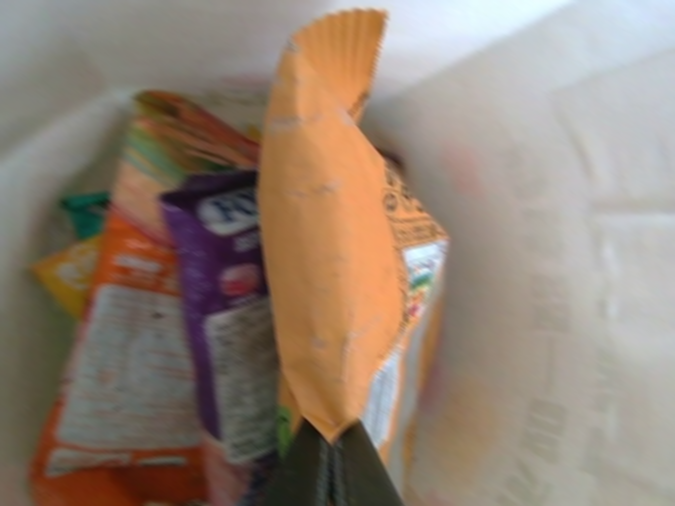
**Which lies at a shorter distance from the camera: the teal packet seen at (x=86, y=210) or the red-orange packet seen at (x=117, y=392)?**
the red-orange packet

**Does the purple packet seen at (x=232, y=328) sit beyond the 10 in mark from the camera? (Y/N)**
N

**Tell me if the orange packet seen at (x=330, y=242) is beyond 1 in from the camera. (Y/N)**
Y

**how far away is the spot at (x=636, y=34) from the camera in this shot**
about 4.0 in

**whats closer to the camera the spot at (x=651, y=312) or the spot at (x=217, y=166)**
the spot at (x=651, y=312)

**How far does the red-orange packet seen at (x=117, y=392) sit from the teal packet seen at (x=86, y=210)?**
about 3.7 in

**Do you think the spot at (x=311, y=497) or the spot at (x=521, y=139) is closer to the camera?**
the spot at (x=311, y=497)

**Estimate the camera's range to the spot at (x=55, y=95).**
about 5.4 in

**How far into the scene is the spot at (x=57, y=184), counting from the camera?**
about 8.0 in

